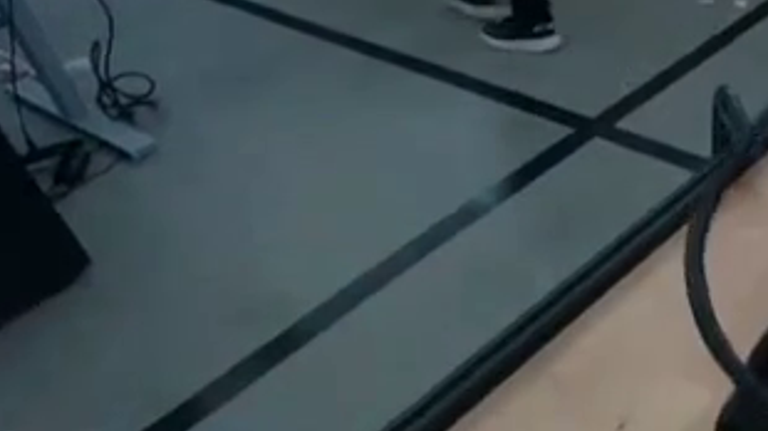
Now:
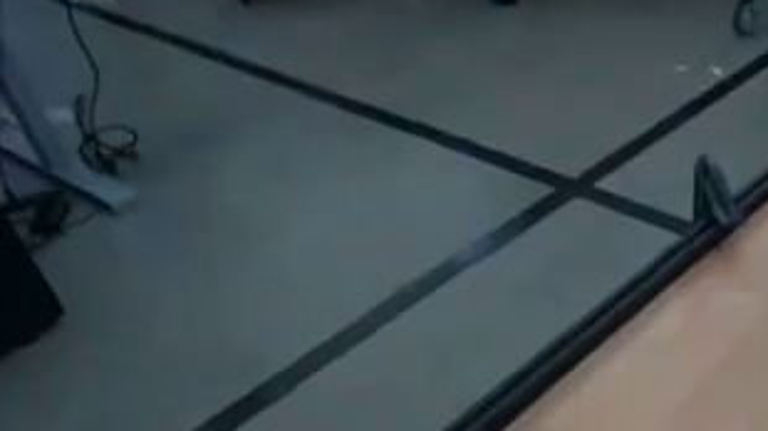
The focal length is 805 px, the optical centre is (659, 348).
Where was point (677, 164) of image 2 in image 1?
[697, 101]
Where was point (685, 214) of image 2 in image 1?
[703, 151]
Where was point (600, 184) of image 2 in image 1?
[619, 124]
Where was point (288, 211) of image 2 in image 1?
[306, 157]
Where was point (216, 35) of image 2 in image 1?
out of view
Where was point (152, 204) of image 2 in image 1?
[171, 152]
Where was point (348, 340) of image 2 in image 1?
[369, 286]
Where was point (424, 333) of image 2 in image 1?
[445, 277]
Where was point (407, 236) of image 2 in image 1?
[426, 180]
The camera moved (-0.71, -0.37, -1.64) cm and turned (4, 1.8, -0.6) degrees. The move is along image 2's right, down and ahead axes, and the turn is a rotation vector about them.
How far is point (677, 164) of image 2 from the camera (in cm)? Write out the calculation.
Match in image 1: (697, 101)
Lens distortion: small
Corrected for the turn = (697, 101) rotated by (-4, -1.8, 0.6) degrees = (673, 162)
Parallax in x = 673 - 677 = -4 px, too small to triangulate
Depth by eye ≈ 234.1 cm
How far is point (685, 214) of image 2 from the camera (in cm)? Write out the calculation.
Match in image 1: (703, 151)
Lens distortion: small
Corrected for the turn = (703, 151) rotated by (-4, -1.8, 0.6) degrees = (679, 210)
Parallax in x = 679 - 685 = -6 px, too small to triangulate
Depth by eye ≈ 214.1 cm
